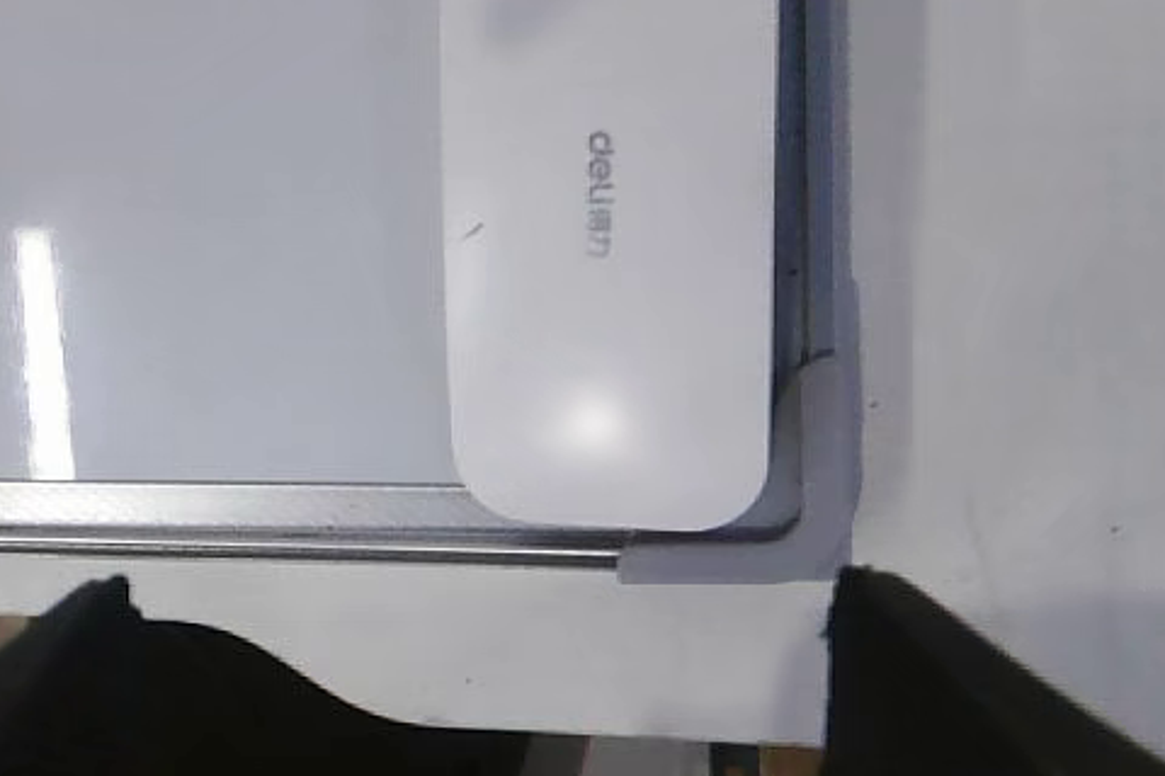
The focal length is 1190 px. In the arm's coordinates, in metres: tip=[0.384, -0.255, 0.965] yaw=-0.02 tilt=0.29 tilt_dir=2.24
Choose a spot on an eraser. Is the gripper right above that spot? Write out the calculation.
Eraser: pixel (612, 202)
Going straight down, the gripper lands at: (575, 419)
Error right in the image ≈ 0.006 m
Error up in the image ≈ 0.040 m
Image right, in the arm's axes = (cos(yaw), sin(yaw)) = (cos(-0.02), sin(-0.02)) = (1.000, -0.020)
Image up, in the arm's axes = (-sin(yaw), cos(yaw)) = (0.020, 1.000)
Move = error right × image right + error up × image up = 0.006 × (1.000, -0.020) + 0.040 × (0.020, 1.000) = (0.007, 0.040) m
Target = tip + move = (0.384, -0.255) + (0.007, 0.040) = (0.391, -0.215) m
Length of the move = √(0.007² + 0.040²) = 0.041 m
Lined up (within 0.02 m)? 0.041 ≥ 0.02, so no
